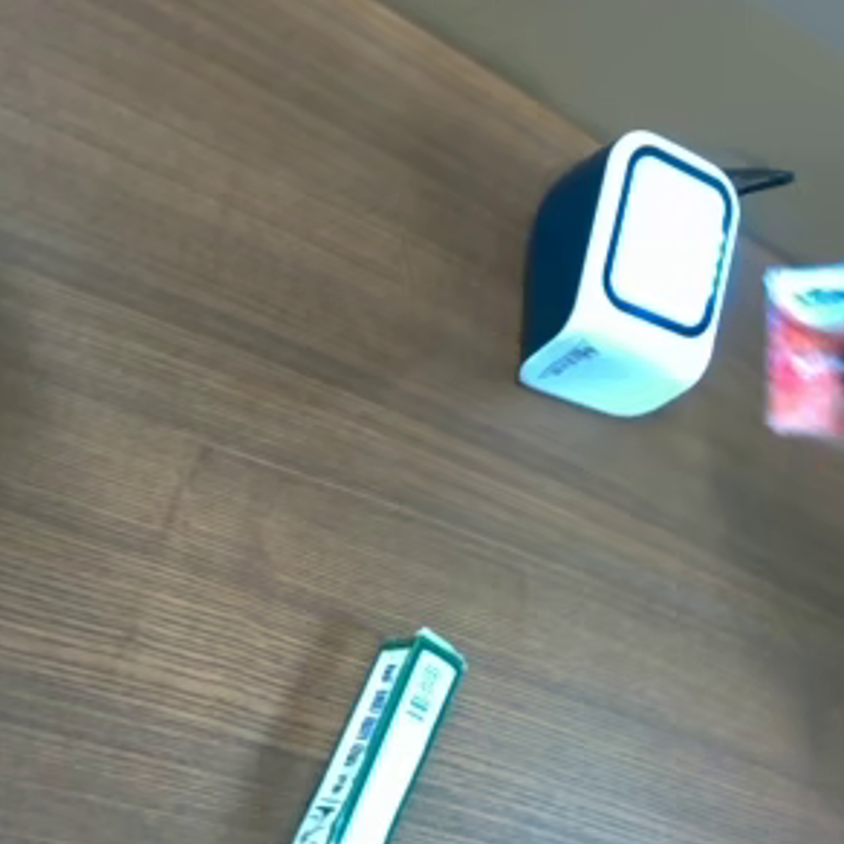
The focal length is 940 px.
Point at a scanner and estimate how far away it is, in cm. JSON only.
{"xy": [637, 273], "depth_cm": 45.1}
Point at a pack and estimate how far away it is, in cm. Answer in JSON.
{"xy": [816, 351], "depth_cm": 39.9}
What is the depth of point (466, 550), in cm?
43.4
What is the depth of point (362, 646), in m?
0.39
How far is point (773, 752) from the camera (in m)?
0.49
